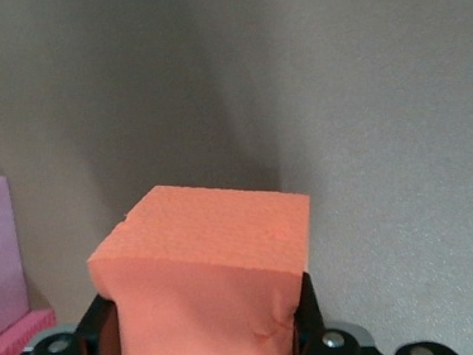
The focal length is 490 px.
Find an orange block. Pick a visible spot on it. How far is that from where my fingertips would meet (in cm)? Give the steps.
Where the fingertips would meet: at (209, 295), depth: about 16.4 cm
Orange block: at (201, 269), depth: about 12.6 cm
Forward = object depth - fingertip depth = 12.6 - 16.4 = -3.8 cm
Right of the fingertips: about 0.0 cm
Down from the fingertips: about -2.0 cm
Total distance = sqrt(forward^2 + right^2 + down^2) = sqrt((-3.8)^2 + 0.0^2 + (-2.0)^2) = 4.3 cm
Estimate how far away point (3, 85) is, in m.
0.23
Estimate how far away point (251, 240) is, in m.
0.14
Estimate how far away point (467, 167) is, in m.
0.20
